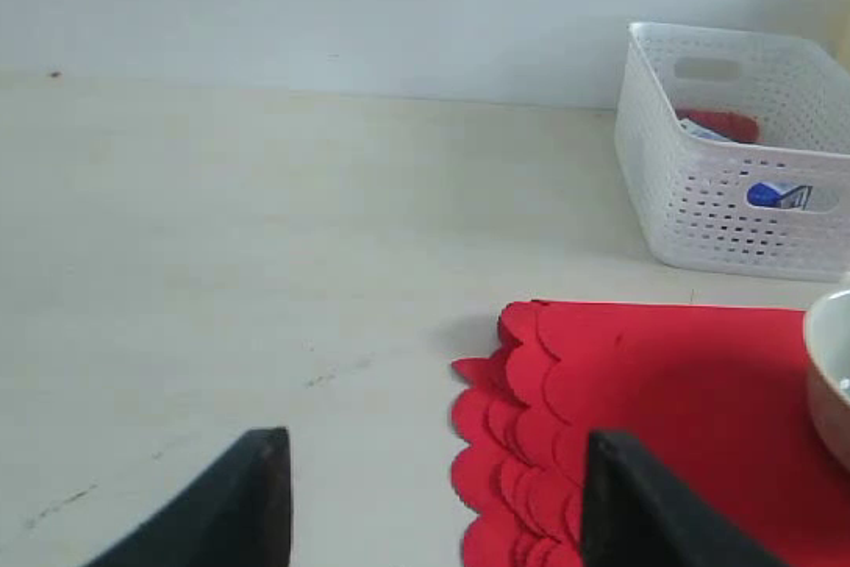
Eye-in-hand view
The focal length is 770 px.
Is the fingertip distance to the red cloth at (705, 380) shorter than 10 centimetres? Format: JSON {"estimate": false}
